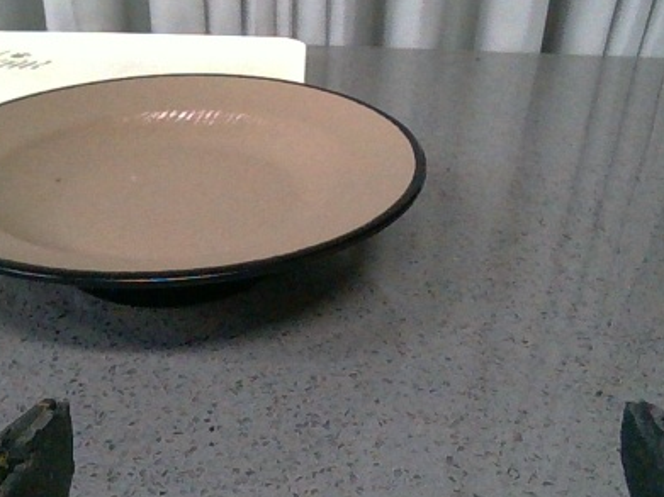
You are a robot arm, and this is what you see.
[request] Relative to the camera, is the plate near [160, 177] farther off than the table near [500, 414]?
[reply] Yep.
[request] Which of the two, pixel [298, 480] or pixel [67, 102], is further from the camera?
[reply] Pixel [67, 102].
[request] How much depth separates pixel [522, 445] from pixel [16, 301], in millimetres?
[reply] 55 mm.
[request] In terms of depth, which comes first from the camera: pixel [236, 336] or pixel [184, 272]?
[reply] Pixel [184, 272].
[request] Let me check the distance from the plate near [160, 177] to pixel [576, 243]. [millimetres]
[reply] 212 mm.
